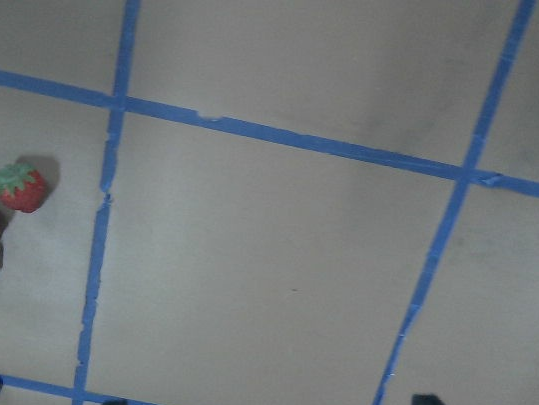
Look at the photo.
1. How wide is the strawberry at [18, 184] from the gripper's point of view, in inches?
about 1.1 inches
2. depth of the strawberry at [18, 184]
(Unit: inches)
about 11.9 inches
